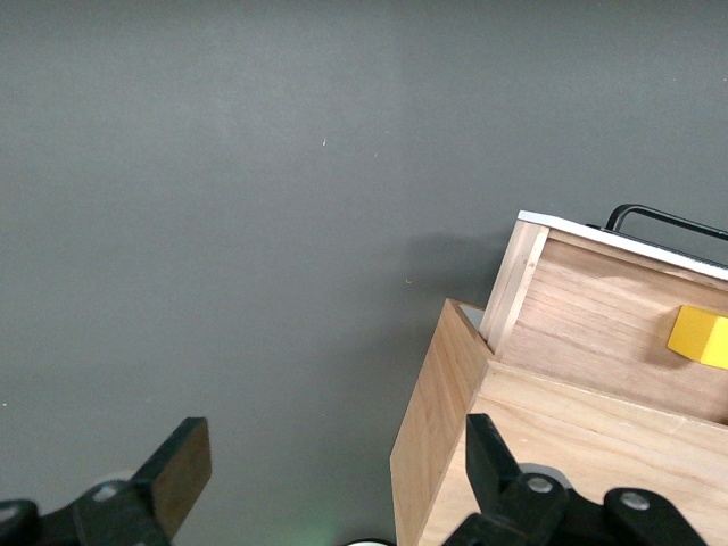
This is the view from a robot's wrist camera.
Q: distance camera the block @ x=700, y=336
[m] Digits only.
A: 0.421
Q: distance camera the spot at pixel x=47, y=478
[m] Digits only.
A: 0.651
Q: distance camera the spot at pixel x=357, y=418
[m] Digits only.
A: 0.629
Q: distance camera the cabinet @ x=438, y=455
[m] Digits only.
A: 0.440
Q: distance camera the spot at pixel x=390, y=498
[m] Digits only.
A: 0.661
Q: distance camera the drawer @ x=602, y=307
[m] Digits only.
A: 0.455
